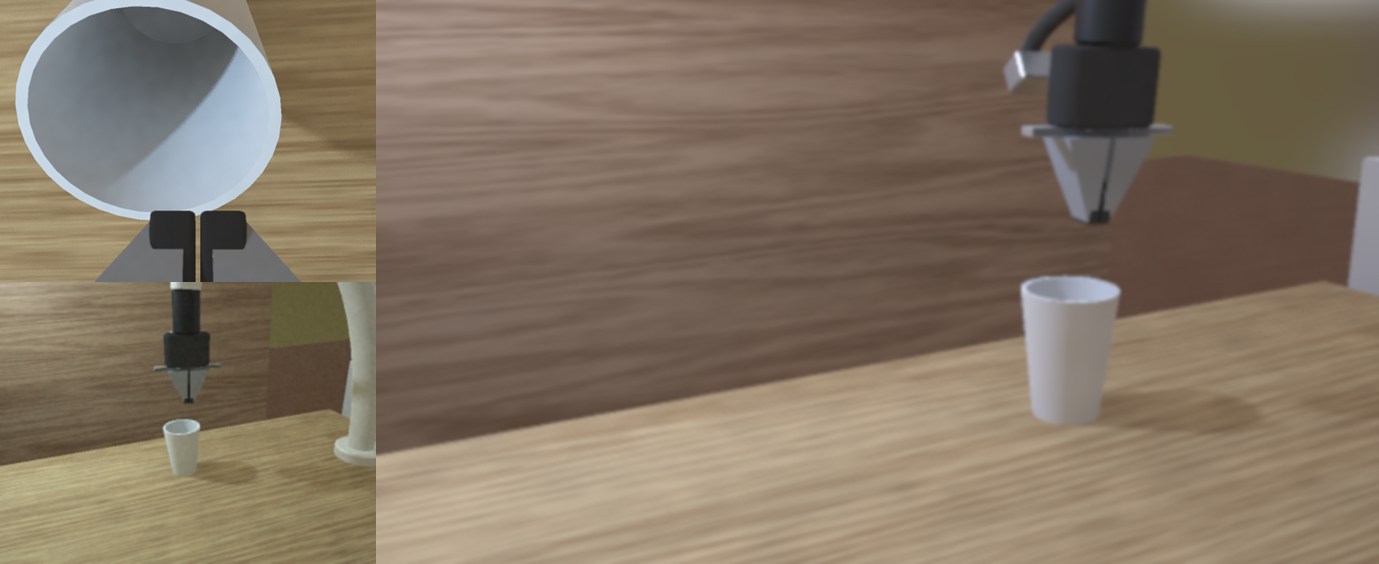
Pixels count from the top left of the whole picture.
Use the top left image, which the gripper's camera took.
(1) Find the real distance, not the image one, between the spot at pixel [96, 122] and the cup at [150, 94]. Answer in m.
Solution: About 0.03 metres
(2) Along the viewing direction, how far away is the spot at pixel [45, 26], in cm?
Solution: About 24 centimetres
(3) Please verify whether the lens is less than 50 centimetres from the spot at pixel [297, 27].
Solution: Yes
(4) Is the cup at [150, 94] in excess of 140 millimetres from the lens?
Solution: Yes
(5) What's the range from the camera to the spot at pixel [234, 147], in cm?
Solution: About 18 centimetres
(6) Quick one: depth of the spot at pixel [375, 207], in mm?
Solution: About 283 millimetres
